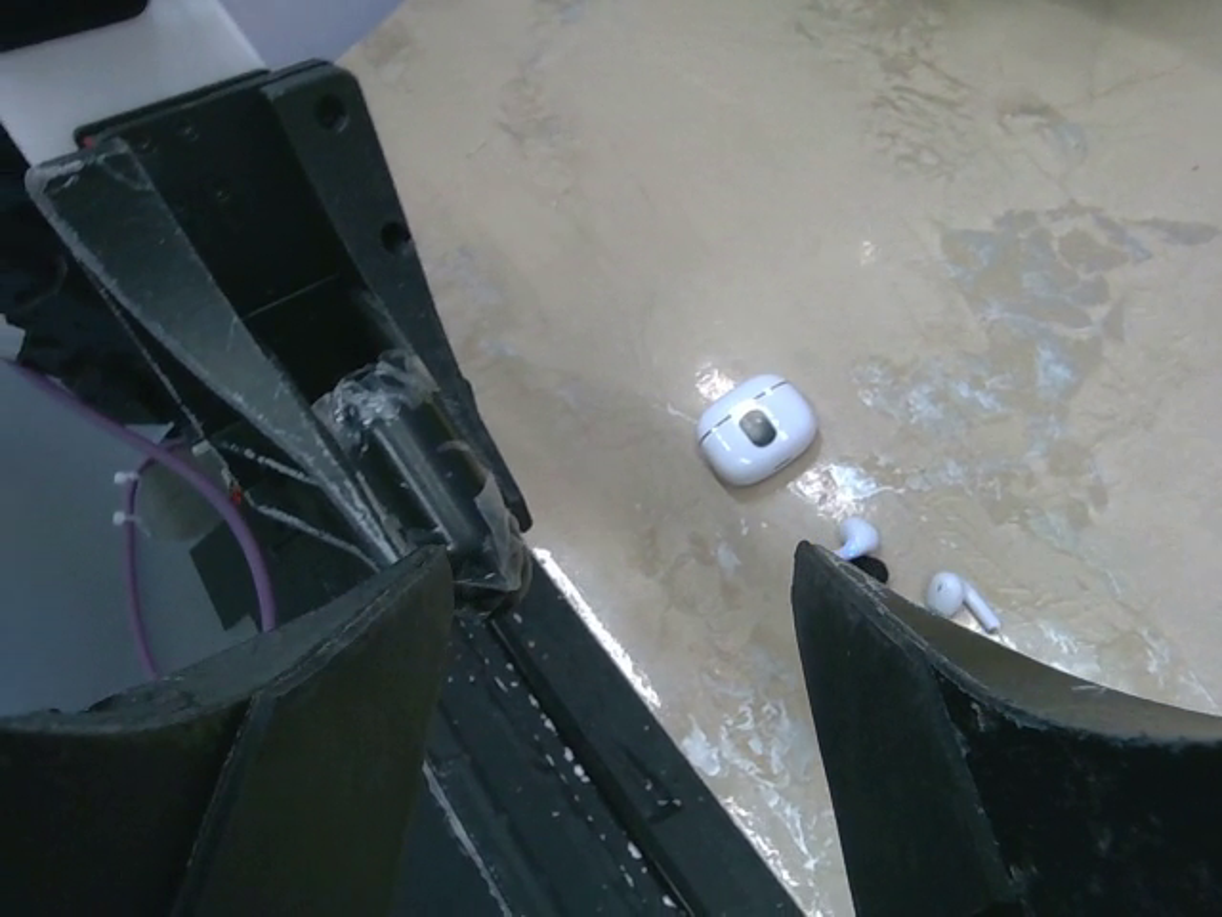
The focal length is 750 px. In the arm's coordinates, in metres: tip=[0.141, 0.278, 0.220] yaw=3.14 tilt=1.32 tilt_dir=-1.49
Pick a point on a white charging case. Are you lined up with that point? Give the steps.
White charging case: at (760, 425)
Going straight down, the gripper lands at: (778, 699)
Offset right in the image ~ 0.007 m (as if seen from straight overhead; perspective puts the point's pixel left of the landing spot)
Offset up in the image ~ 0.119 m
Image right, in the arm's axes = (cos(yaw), sin(yaw)) = (cos(3.14), sin(3.14)) = (-1.000, 0.002)
Image up, in the arm's axes = (-sin(yaw), cos(yaw)) = (-0.002, -1.000)
Move = offset right * image right + offset up * image up = 0.007 * (-1.000, 0.002) + 0.119 * (-0.002, -1.000) = (-0.007, -0.119) m
Goal = tip + move = (0.141, 0.278) + (-0.007, -0.119) = (0.134, 0.159) m
Length of the move = sqrt((-0.007)**2 + (-0.119)**2) = 0.119 m
Lined up (within 0.02 m)? 0.119 >= 0.02, so no
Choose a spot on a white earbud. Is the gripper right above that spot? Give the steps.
White earbud: at (948, 593)
Going straight down, the gripper lands at: (778, 699)
Offset right in the image ~ 0.075 m
Offset up in the image ~ 0.038 m
Image right, in the arm's axes = (cos(yaw), sin(yaw)) = (cos(3.14), sin(3.14)) = (-1.000, 0.002)
Image up, in the arm's axes = (-sin(yaw), cos(yaw)) = (-0.002, -1.000)
Move = offset right * image right + offset up * image up = 0.075 * (-1.000, 0.002) + 0.038 * (-0.002, -1.000) = (-0.075, -0.038) m
Goal = tip + move = (0.141, 0.278) + (-0.075, -0.038) = (0.066, 0.240) m
Length of the move = sqrt((-0.075)**2 + (-0.038)**2) = 0.084 m
Lined up (within 0.02 m)? 0.084 >= 0.02, so no
